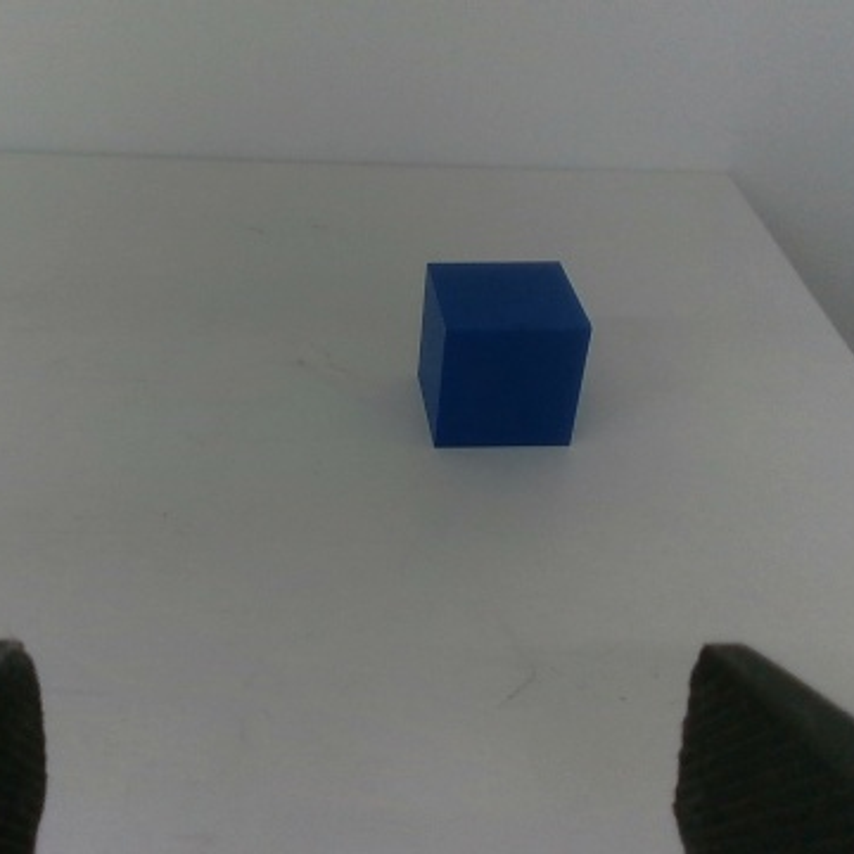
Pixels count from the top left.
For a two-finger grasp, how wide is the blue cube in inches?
2.4
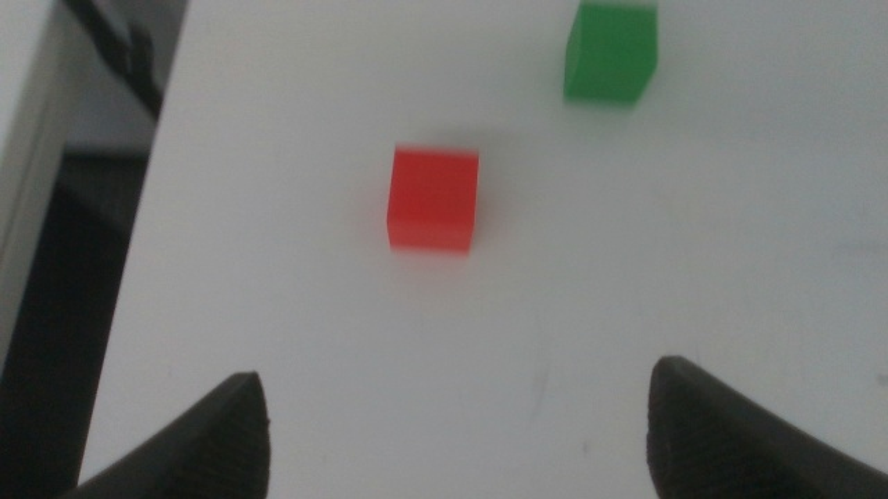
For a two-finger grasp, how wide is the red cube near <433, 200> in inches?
1.9
